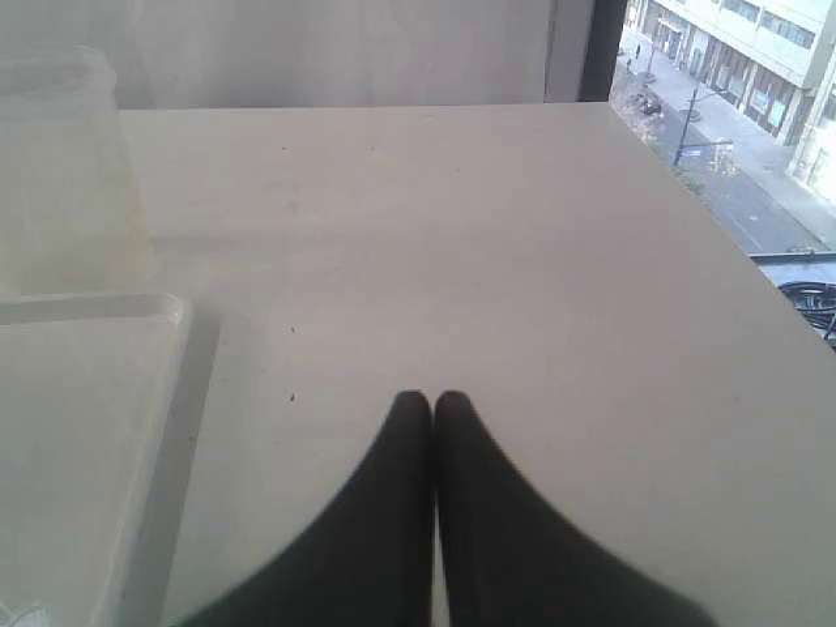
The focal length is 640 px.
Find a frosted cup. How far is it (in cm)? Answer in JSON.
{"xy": [59, 170], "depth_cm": 38.2}
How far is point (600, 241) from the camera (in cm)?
51.3
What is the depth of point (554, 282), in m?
0.462
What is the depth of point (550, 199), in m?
0.573
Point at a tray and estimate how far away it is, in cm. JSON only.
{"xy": [81, 431], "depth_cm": 33.7}
